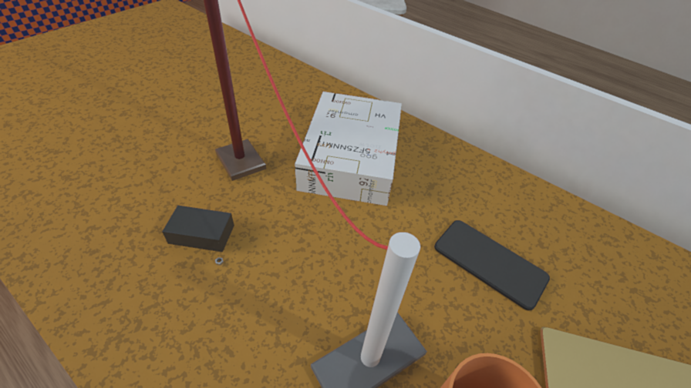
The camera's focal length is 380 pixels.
the point at (491, 285) → the point at (270, 294) length (inches): 12.0
the phone at (493, 264) distance from viewpoint (inches): 21.7
the box at (351, 148) distance from viewpoint (inches): 24.6
the point at (230, 113) distance from viewpoint (inches): 23.2
